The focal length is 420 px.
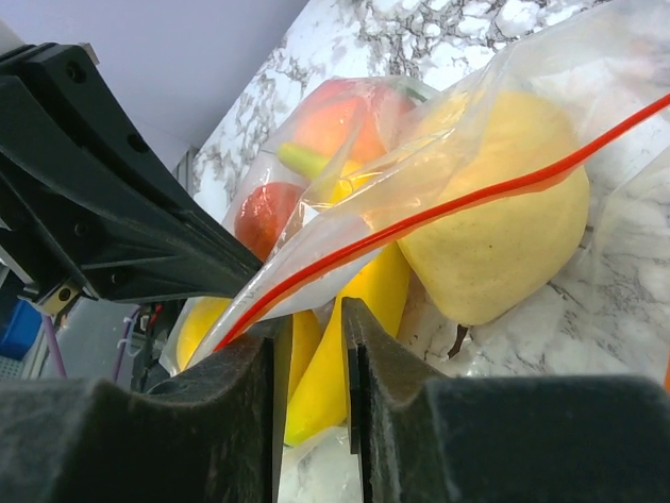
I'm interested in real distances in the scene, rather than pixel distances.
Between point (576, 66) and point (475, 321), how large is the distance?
0.463ft

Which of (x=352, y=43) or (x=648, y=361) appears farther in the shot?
(x=352, y=43)

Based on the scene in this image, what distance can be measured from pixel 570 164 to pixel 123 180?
17.3 centimetres

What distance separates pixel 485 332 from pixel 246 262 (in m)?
0.111

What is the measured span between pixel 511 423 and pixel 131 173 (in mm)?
175

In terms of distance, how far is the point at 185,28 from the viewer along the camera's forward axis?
1.887 feet

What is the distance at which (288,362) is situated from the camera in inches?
5.94

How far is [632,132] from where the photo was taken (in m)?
0.174

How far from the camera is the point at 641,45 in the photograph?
187mm

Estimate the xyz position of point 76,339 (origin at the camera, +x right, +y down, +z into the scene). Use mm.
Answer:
(-462, 157, 740)

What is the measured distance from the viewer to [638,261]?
15.4 cm

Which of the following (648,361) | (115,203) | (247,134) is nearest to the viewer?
(648,361)

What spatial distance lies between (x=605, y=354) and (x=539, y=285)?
3.3cm

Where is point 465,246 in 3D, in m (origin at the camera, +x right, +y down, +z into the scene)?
(0.048, -0.002, 0.155)

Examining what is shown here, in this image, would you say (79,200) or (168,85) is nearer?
(79,200)

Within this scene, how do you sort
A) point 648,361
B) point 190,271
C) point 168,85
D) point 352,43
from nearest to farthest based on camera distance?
point 648,361 < point 190,271 < point 352,43 < point 168,85

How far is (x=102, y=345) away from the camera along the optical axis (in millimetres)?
605

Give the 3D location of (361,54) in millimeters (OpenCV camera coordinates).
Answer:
(24, -182, 385)

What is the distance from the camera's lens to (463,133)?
15.9 cm

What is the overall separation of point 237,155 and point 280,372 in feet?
1.436

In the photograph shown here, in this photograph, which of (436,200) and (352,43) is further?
(352,43)

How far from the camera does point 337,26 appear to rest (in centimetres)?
45.1

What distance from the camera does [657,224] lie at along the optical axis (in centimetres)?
15.4
